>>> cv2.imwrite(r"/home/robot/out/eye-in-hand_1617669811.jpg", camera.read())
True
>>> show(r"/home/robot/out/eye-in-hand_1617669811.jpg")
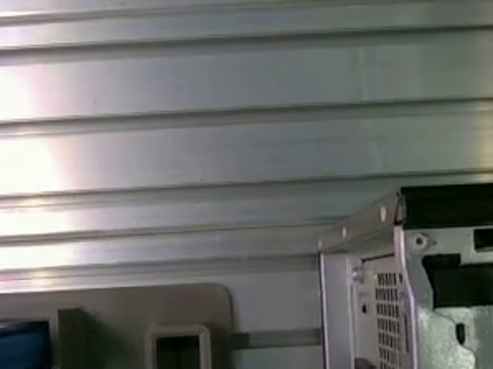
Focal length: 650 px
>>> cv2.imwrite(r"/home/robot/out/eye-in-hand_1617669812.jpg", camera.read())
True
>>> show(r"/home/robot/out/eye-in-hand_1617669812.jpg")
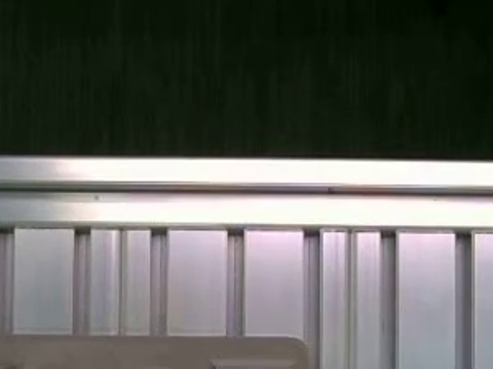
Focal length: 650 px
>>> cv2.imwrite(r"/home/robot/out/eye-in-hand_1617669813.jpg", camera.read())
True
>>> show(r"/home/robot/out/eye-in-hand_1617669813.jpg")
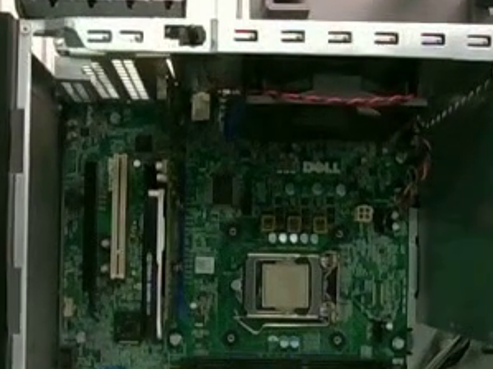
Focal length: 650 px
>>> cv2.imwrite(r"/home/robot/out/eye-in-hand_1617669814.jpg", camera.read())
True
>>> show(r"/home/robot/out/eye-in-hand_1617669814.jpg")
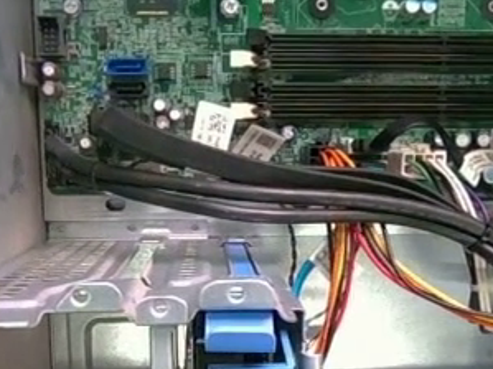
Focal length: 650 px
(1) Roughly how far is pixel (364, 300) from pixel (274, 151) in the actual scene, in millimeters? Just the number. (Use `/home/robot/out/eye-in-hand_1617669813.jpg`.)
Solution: 123
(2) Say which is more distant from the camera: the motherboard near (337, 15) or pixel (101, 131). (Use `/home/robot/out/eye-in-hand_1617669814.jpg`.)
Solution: motherboard near (337, 15)
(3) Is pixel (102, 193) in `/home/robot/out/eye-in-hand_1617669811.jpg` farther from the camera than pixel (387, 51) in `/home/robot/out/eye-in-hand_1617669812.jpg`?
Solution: no
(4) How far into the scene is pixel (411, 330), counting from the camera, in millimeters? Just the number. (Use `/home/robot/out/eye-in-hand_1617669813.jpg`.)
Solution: 460
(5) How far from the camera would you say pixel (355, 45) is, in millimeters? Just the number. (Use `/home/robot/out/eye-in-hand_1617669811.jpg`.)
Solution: 363
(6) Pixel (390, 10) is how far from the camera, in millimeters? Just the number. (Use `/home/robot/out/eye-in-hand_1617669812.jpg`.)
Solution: 1173
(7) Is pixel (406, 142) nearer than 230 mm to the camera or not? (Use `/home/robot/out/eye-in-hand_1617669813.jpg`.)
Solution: no
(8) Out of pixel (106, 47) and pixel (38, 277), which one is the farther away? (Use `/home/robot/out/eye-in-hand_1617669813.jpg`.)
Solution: pixel (38, 277)
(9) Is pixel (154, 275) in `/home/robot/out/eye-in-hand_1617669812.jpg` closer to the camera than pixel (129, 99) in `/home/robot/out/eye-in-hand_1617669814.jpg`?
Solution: no
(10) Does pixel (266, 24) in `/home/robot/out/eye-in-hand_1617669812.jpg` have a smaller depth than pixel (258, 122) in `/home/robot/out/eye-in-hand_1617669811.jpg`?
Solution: no
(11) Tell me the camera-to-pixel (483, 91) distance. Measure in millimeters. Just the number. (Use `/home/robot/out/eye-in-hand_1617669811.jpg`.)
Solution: 361
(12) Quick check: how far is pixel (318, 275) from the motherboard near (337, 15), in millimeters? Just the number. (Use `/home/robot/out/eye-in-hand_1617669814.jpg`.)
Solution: 112
